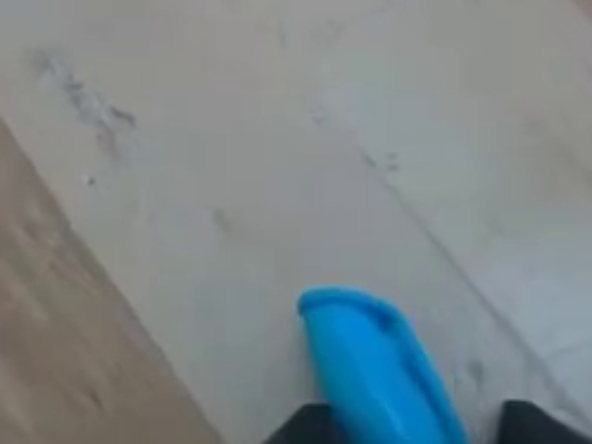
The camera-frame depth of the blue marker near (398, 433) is 8.4 centimetres.
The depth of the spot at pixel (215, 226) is 10.4 centimetres.
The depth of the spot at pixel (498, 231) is 9.9 centimetres.
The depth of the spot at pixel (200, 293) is 10.1 centimetres.
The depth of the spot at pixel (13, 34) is 11.7 centimetres.
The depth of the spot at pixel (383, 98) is 10.7 centimetres.
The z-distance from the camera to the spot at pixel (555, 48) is 10.6 centimetres.
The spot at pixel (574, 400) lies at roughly 9.1 centimetres from the camera.
